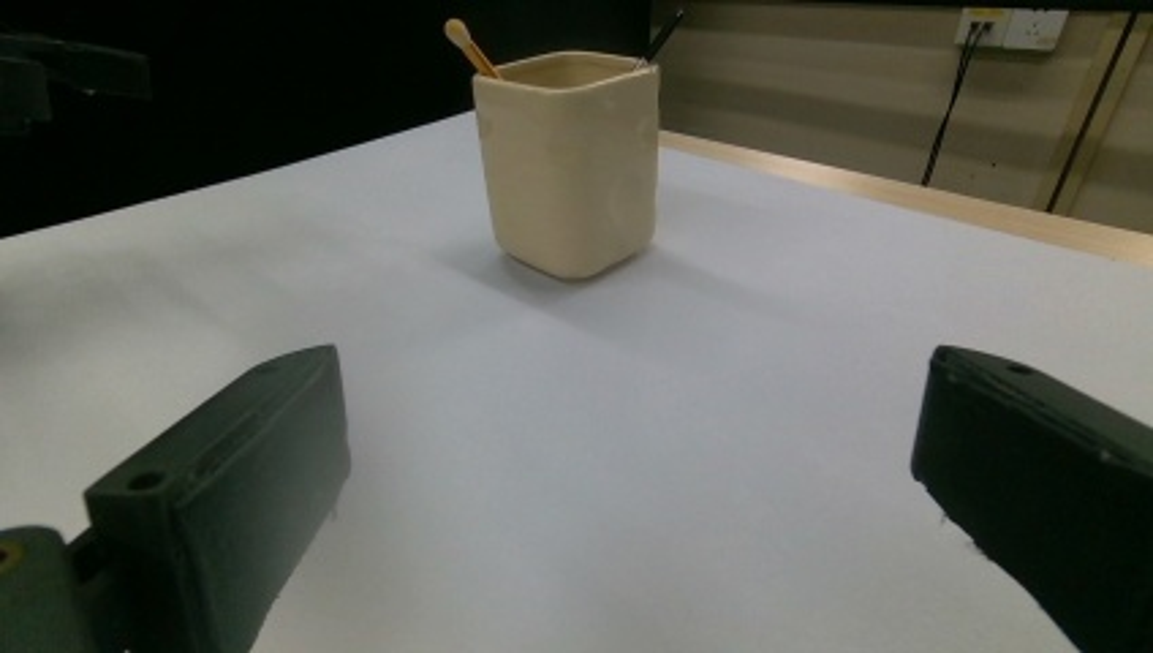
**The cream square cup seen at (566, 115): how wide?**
I'd put it at 0.097 m.

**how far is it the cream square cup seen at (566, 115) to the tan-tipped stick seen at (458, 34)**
0.079 m or so.

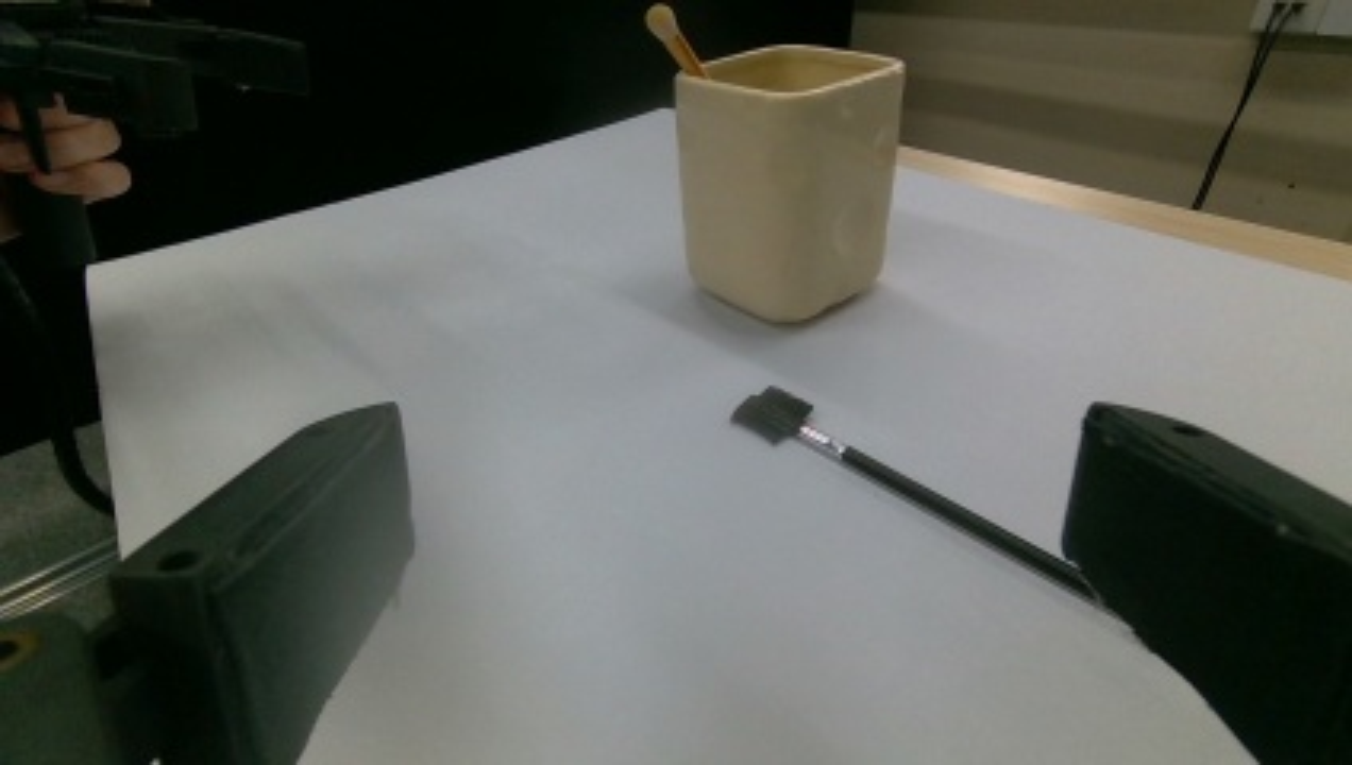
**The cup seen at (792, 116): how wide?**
I'd put it at 0.097 m.

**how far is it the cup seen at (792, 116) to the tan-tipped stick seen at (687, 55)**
0.067 m or so.

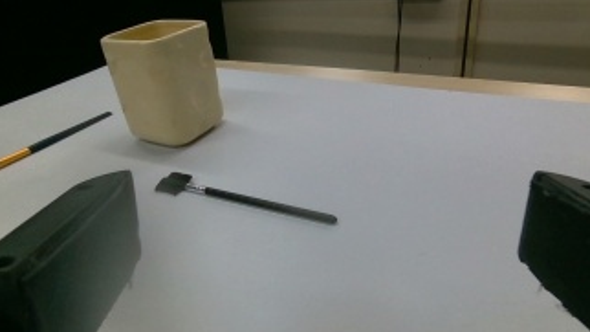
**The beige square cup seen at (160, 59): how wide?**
I'd put it at 0.099 m.

